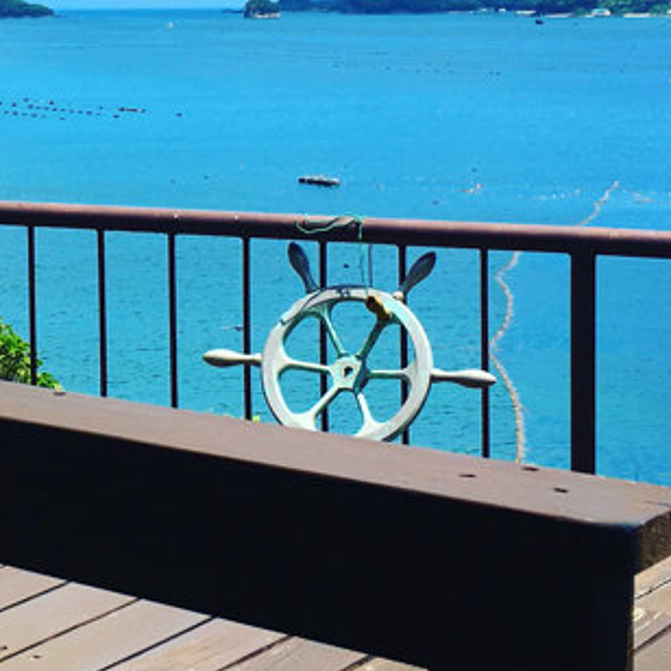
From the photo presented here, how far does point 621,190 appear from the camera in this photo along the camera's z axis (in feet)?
236

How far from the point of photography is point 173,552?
54.5 inches

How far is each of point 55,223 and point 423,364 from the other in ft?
4.20

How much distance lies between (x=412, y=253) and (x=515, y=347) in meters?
7.13

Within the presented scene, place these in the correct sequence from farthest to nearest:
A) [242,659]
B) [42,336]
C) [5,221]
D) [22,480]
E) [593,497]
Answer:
[42,336] > [5,221] > [242,659] > [22,480] > [593,497]

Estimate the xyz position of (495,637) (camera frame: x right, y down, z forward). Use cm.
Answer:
(12, 23, 121)

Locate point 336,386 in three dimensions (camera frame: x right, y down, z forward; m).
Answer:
(0.00, 0.17, 5.18)

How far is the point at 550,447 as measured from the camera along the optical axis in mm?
42886

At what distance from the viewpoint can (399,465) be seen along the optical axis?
4.21 ft

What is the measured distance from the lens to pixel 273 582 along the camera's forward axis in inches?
52.1

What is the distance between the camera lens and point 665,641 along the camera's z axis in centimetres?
183

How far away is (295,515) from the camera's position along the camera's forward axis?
129cm

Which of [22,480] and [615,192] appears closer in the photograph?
[22,480]

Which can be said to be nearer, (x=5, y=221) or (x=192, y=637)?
(x=192, y=637)

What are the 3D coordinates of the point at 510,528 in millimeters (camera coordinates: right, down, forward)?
(129, 141, 1161)

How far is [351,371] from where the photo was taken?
5179 mm

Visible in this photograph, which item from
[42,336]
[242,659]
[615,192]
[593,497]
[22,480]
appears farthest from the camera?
[615,192]

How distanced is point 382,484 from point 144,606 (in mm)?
1070

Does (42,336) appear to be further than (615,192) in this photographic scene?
No

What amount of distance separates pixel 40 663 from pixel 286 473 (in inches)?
33.1

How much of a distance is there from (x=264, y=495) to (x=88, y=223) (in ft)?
11.6

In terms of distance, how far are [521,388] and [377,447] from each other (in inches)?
1740

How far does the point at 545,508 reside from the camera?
1.15m
